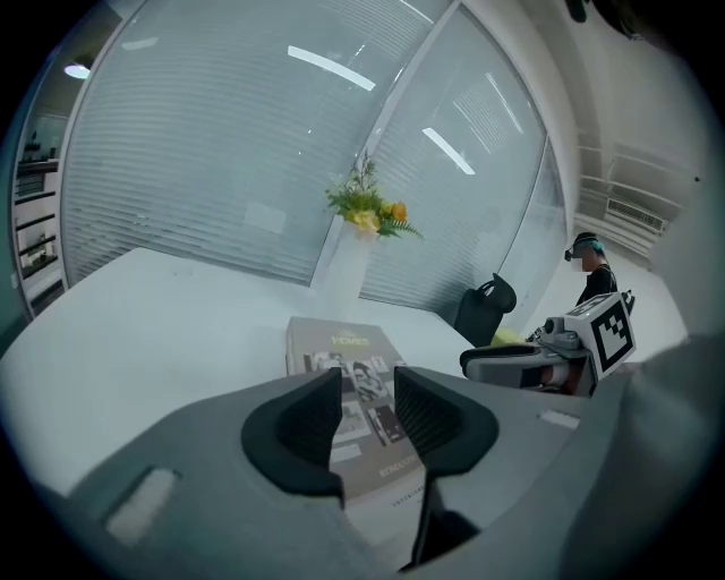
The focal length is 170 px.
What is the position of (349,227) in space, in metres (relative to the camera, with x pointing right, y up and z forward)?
(-0.027, 0.112, 0.306)

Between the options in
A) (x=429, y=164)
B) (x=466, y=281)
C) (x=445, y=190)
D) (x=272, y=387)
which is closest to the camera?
(x=272, y=387)

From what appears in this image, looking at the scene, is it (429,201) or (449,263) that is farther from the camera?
(449,263)

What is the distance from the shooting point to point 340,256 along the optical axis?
0.324m

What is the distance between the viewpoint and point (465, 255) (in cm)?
76.4

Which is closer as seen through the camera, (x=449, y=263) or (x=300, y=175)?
(x=300, y=175)

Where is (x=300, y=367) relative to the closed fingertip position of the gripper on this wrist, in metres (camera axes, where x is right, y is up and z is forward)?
(-0.078, -0.036, 0.063)

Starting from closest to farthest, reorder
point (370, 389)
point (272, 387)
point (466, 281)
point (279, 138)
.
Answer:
point (272, 387)
point (370, 389)
point (279, 138)
point (466, 281)

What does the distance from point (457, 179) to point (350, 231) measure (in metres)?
0.564

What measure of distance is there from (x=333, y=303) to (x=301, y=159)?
1.241 ft

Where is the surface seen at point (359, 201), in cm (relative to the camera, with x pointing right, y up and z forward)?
(-0.8, 15.5, 28.7)

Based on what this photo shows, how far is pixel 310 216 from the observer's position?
1.464 ft

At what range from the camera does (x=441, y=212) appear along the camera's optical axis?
603mm

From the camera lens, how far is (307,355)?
0.194 meters

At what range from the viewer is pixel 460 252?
741 mm

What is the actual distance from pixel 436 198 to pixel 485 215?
34.8 centimetres

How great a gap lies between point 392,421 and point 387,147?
62.8 cm

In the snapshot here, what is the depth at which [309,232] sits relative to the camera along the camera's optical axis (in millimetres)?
464

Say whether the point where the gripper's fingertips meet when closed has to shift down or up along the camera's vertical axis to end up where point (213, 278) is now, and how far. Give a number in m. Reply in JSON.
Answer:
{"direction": "up", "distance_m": 0.076}

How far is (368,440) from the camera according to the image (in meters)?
0.129

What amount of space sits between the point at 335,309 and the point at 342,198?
220 mm

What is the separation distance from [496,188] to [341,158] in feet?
2.522

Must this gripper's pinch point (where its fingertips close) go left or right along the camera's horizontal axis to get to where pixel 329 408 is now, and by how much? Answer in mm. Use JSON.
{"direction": "left", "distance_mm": 27}

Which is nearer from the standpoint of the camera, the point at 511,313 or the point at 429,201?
the point at 429,201

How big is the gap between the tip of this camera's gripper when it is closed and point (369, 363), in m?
0.126

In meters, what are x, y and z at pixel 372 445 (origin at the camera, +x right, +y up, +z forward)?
(0.008, -0.148, 0.125)

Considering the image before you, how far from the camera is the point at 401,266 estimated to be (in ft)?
2.134
